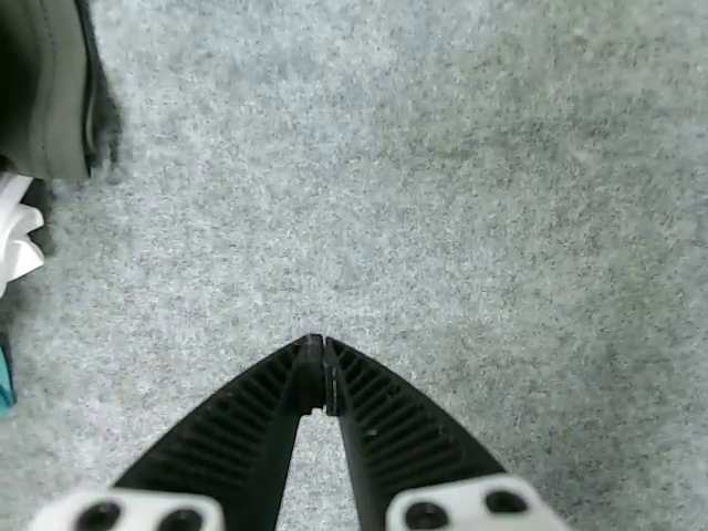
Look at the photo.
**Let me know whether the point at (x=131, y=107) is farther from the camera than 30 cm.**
no

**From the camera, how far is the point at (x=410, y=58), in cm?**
approx. 18.2 cm

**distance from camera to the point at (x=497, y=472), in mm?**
approx. 84 mm

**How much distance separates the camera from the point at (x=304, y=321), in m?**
approx. 0.205 m

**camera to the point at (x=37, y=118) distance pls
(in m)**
approx. 0.174 m

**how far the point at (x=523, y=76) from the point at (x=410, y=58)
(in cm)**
approx. 4.2 cm

